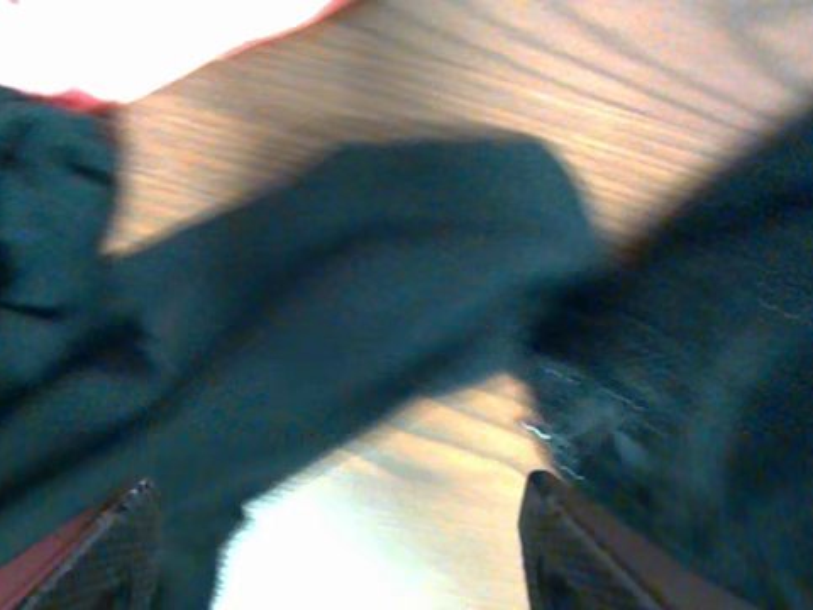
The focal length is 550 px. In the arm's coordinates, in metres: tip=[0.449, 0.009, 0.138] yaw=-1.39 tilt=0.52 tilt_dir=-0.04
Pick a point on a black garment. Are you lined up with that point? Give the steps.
Black garment: pixel (21, 371)
Going straight down, the gripper lands at: (286, 409)
Error right in the image ≈ -0.100 m
Error up in the image ≈ 0.013 m
Image right, in the arm's axes = (cos(yaw), sin(yaw)) = (cos(-1.39), sin(-1.39)) = (0.180, -0.984)
Image up, in the arm's axes = (-sin(yaw), cos(yaw)) = (0.984, 0.180)
Move = error right * image right + error up * image up = -0.100 * (0.180, -0.984) + 0.013 * (0.984, 0.180) = (-0.005, 0.101) m
Target = tip + move = (0.449, 0.009) + (-0.005, 0.101) = (0.444, 0.110) m
Distance to move = sqrt((-0.005)^2 + 0.101^2) = 0.101 m
Lined up (within 0.02 m)? 0.101 >= 0.02, so no
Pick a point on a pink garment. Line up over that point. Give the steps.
Pink garment: pixel (107, 49)
Going straight down, the gripper lands at: (286, 409)
Error right in the image ≈ -0.075 m
Error up in the image ≈ 0.145 m
Image right, in the arm's axes = (cos(yaw), sin(yaw)) = (cos(-1.39), sin(-1.39)) = (0.180, -0.984)
Image up, in the arm's axes = (-sin(yaw), cos(yaw)) = (0.984, 0.180)
Move = error right * image right + error up * image up = -0.075 * (0.180, -0.984) + 0.145 * (0.984, 0.180) = (0.129, 0.100) m
Target = tip + move = (0.449, 0.009) + (0.129, 0.100) = (0.578, 0.109) m
Distance to move = sqrt(0.129^2 + 0.100^2) = 0.163 m
Already lined up (within 0.02 m)? 0.163 >= 0.02, so no
